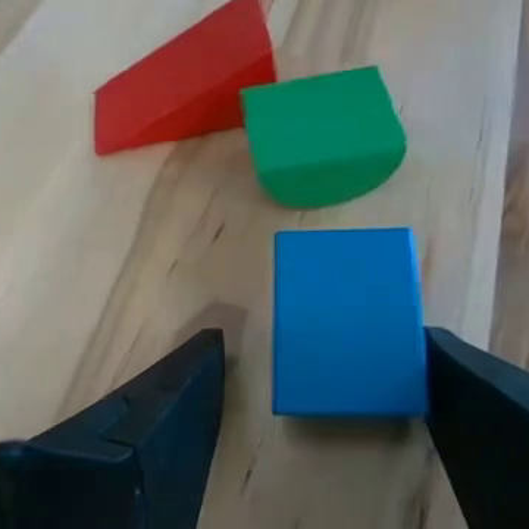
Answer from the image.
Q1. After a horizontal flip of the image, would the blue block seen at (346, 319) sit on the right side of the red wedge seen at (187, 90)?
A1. No

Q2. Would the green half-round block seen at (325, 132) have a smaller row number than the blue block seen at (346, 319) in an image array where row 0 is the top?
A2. Yes

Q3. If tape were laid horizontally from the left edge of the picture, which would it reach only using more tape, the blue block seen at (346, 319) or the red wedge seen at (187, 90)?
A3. The blue block

